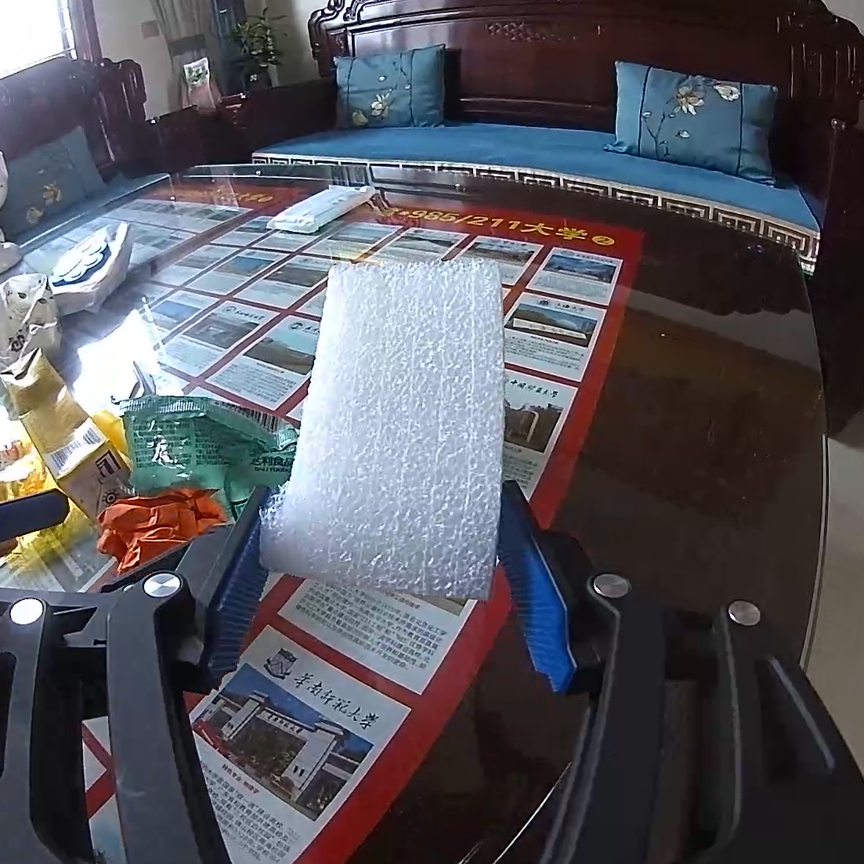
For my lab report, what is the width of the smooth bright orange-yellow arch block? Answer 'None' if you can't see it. None
